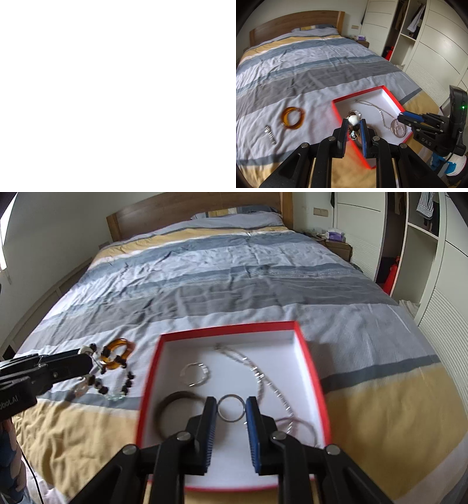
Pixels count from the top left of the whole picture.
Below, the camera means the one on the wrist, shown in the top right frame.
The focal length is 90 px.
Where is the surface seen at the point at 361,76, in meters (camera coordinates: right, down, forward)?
(0.033, -0.102, 0.410)

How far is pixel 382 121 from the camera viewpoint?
271 millimetres

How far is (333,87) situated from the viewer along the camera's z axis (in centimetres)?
33.2

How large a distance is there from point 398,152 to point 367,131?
40 mm

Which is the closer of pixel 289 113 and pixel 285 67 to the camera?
pixel 289 113

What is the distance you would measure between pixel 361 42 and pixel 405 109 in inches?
63.63

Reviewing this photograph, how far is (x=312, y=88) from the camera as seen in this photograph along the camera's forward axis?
1.025 ft

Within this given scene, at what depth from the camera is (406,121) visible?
162mm

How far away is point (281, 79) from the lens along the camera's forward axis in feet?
1.027

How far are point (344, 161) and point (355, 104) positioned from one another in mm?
178

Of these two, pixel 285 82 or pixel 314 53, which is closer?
pixel 285 82

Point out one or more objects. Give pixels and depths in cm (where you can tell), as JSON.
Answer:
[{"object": "beaded bracelet", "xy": [354, 120]}, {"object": "bed", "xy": [308, 61], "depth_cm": 45.7}, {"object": "clear glassy ring", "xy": [398, 128]}]

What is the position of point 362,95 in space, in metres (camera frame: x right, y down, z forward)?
(0.031, -0.011, 0.303)

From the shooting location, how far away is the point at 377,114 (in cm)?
28.3

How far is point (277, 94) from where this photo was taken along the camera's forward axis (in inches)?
9.97

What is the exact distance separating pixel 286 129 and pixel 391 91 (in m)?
0.424

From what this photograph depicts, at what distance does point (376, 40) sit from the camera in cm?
138.0

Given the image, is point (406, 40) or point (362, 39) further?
point (362, 39)
